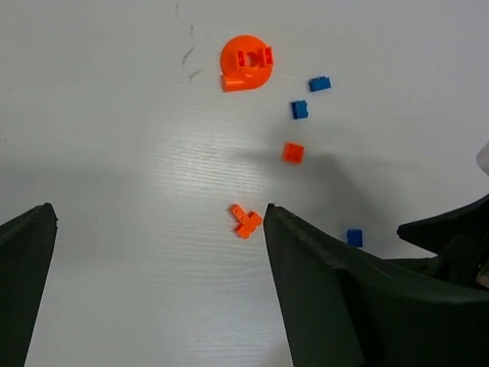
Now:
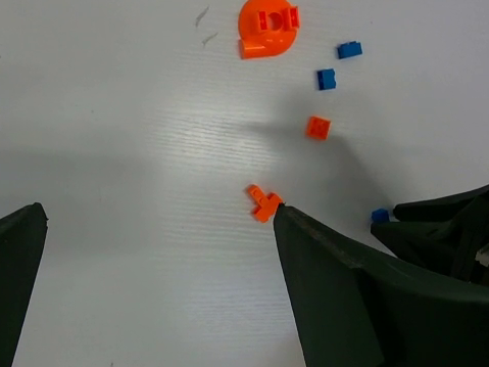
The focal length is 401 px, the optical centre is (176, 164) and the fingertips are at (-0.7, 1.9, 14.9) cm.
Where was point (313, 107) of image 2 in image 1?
[289, 134]
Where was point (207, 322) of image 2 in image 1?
[194, 332]
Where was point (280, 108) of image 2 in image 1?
[258, 135]
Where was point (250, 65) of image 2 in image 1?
[231, 98]
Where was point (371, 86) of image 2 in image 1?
[340, 115]
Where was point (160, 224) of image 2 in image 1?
[150, 239]
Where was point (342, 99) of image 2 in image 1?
[315, 127]
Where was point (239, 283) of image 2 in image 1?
[223, 296]
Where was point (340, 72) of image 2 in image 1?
[312, 103]
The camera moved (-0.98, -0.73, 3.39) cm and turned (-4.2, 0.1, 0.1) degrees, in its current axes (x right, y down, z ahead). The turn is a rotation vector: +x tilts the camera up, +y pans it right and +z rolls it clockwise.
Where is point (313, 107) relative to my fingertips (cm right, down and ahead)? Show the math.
Match in image 1: (289, 134)
Lens distortion: small
With the camera's turn undone = (289, 134) rotated by (4.2, -0.1, -0.1) degrees = (289, 104)
Shift in x = 289 − 313 = -24 px
Pixels from centre = 289 − 176 = 113 px
Depth = (focal length × move right − pixels from centre × move ahead) ÷ shift = (401 × (-0.98) − 113 × 3.39) ÷ (-24) = (-392.98 − 383.07) ÷ (-24) = -776.05 ÷ (-24) = 32.3 cm
Right of the camera = (x − centre x) × depth ÷ focal length = (313 − 176) × 32.3 ÷ 401 = 11.0 cm
Down from the camera = (y − centre y) × depth ÷ focal length = (107 − 164) × 32.3 ÷ 401 = -4.6 cm
Offset = (right, down, depth) − fingertips = (11.0, -4.6, 32.3) − (-0.7, 1.9, 14.9) = (11.7, -6.5, 17.4) cm
If I closed now, would that point be between the fingertips? no
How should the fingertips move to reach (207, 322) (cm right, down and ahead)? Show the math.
Match in image 1: (194, 332)
Lens distortion: small
With the camera's turn undone = (194, 332) rotated by (4.2, -0.1, -0.1) degrees = (193, 298)
Shift in y = 298 − 322 = -24 px
Pixels from centre = 298 − 164 = 134 px
Depth = (focal length × move down − pixels from centre × move ahead) ÷ shift = (401 × (-0.73) − 134 × 3.39) ÷ (-24) = (-292.73 − 454.26) ÷ (-24) = -746.99 ÷ (-24) = 31.1 cm
Right of the camera = (x − centre x) × depth ÷ focal length = (207 − 176) × 31.1 ÷ 401 = 2.4 cm
Down from the camera = (y − centre y) × depth ÷ focal length = (322 − 164) × 31.1 ÷ 401 = 12.3 cm
Offset = (right, down, depth) − fingertips = (2.4, 12.3, 31.1) − (-0.7, 1.9, 14.9) = (3.1, 10.4, 16.2) cm
If I closed now, would that point be between the fingertips? no
